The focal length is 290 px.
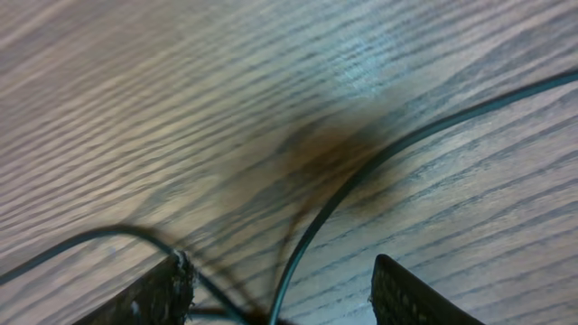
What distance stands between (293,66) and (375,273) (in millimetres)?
84

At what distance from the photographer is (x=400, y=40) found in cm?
11.4

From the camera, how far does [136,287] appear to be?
2.77 inches

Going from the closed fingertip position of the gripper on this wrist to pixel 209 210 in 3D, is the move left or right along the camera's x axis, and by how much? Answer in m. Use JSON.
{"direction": "left", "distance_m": 0.035}

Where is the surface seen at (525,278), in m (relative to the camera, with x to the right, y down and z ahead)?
(0.097, 0.048, 0.117)

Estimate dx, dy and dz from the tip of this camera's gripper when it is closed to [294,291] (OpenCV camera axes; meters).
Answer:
(0.004, 0.024, 0.038)

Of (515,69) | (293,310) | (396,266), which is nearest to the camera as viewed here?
(396,266)

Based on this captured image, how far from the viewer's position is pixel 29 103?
143mm

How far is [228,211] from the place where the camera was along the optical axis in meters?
0.133

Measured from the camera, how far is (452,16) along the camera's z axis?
0.110 meters

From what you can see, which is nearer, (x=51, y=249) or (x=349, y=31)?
(x=349, y=31)

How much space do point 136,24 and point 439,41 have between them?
0.128m

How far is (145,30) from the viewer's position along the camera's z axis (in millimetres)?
130

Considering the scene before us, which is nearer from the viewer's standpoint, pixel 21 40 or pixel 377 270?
pixel 377 270

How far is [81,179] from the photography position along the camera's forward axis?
144 millimetres

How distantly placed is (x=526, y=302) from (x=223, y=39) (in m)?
0.166

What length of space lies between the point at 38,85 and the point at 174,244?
102 millimetres

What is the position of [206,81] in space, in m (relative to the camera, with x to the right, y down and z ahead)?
(-0.035, -0.035, 0.128)

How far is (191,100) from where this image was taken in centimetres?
13.0

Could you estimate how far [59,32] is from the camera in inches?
5.36

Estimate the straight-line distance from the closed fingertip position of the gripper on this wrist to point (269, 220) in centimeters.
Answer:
3.8

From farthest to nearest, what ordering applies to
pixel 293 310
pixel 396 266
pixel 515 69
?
pixel 293 310 → pixel 515 69 → pixel 396 266

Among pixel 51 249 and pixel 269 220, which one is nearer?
pixel 269 220

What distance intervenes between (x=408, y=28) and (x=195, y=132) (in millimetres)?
98

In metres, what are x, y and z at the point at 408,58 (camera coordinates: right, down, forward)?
(0.048, -0.040, 0.114)

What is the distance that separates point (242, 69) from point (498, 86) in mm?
101

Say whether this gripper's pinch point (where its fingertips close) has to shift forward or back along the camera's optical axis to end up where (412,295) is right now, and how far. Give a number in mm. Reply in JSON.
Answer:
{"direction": "back", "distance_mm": 28}
